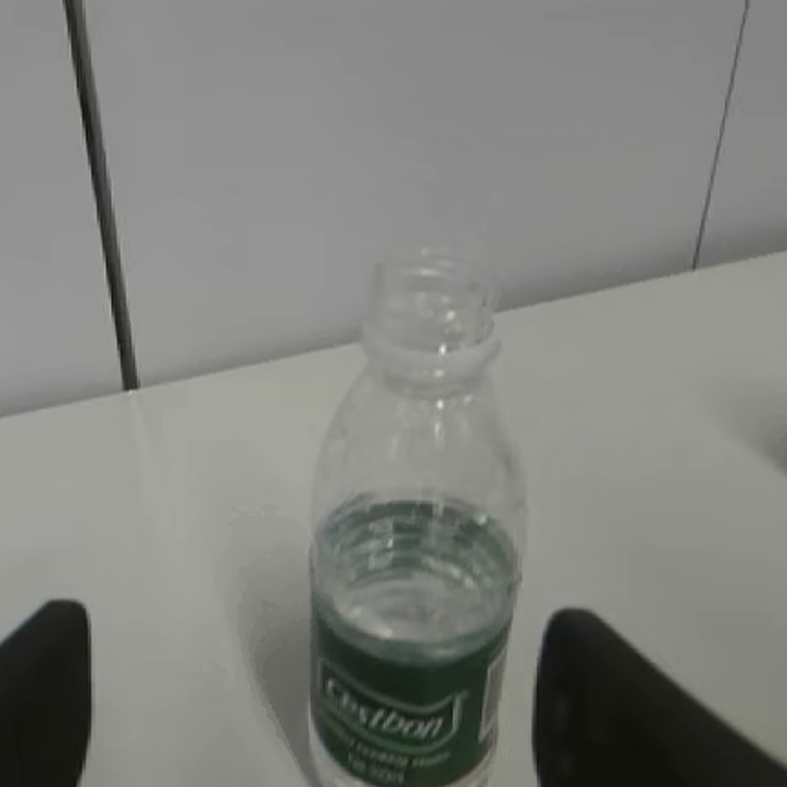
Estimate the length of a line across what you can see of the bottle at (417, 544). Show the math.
Actual size ≈ 5.6 cm
Opposite edges: (312, 538), (523, 551)
Size in pixels = √((523 − 312)² + (551 − 538)²) = 211 px
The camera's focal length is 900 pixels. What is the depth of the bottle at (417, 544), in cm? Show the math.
Depth = focal length × actual size / size in pixels = 900 × 5.6 / 211 = 23.9 cm
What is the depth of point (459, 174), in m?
0.527
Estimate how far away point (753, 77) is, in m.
0.574
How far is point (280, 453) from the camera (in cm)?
44.3
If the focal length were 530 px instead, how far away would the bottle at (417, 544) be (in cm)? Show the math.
Depth = focal length × actual size / size in pixels = 530 × 5.6 / 211 = 14.1 cm
